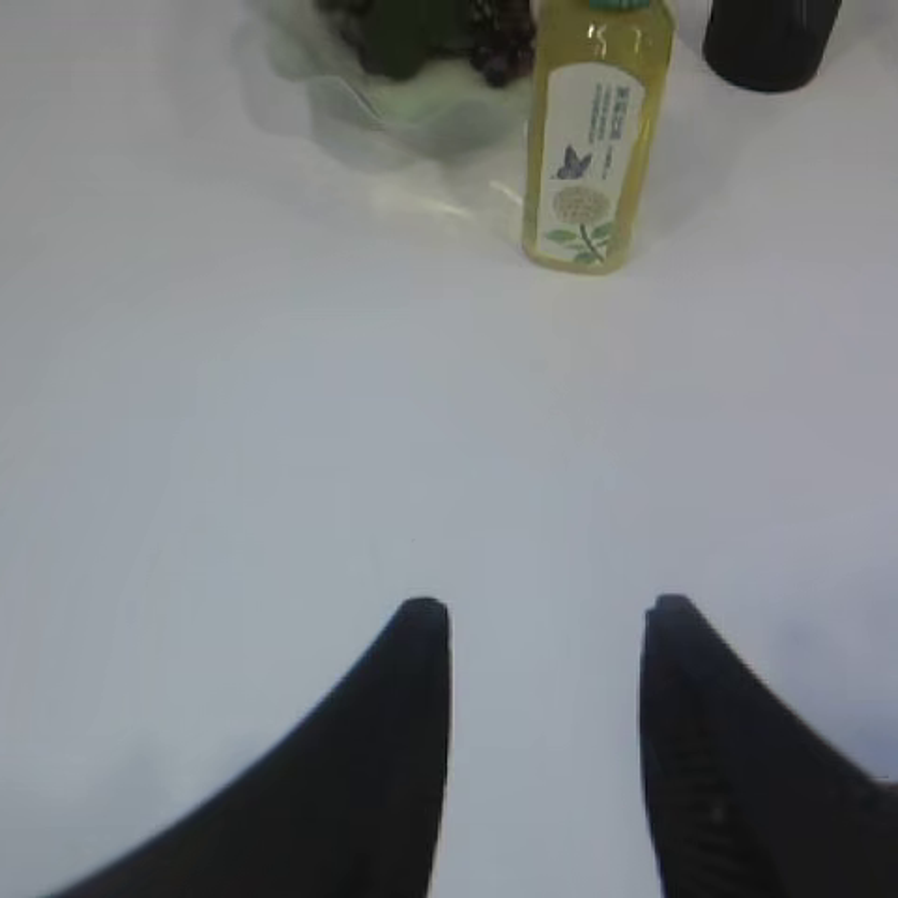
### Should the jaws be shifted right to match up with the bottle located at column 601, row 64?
yes

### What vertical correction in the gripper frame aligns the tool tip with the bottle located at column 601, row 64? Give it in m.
0.072 m up

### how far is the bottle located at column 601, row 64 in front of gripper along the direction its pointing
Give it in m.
about 0.330 m

